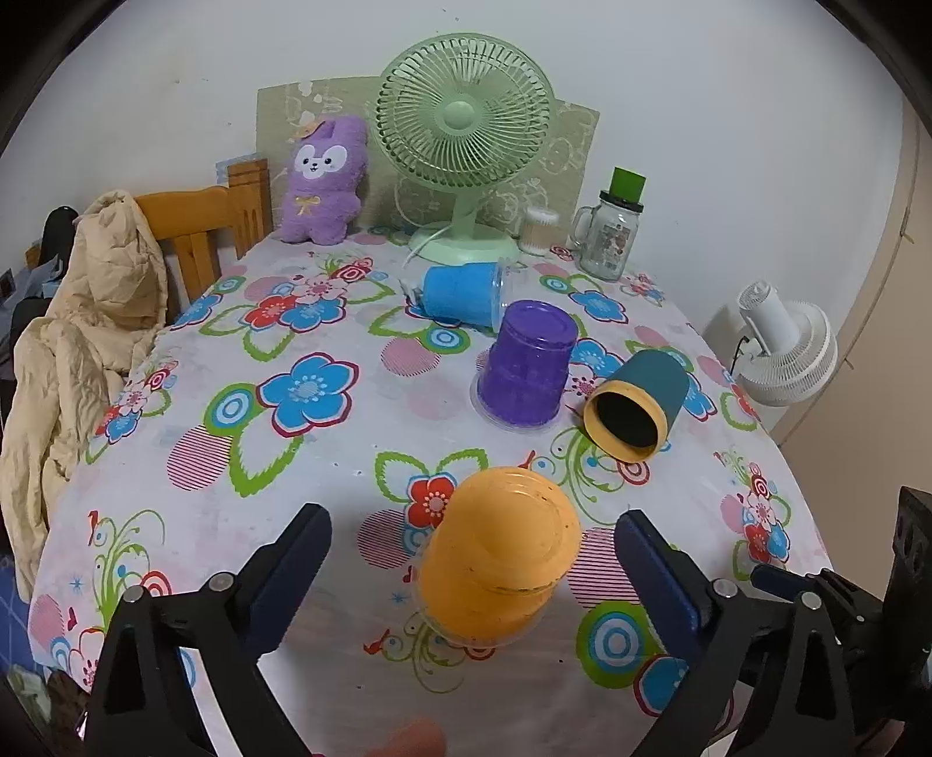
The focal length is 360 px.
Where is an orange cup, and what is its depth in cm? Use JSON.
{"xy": [506, 540], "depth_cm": 12.1}
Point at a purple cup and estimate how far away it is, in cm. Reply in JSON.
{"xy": [522, 379], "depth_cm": 24.3}
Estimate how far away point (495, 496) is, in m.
0.132
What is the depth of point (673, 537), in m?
0.217
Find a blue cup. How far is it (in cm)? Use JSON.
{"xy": [467, 293], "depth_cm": 32.7}
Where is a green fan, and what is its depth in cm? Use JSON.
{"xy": [464, 111], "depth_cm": 29.3}
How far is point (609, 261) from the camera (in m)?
0.507
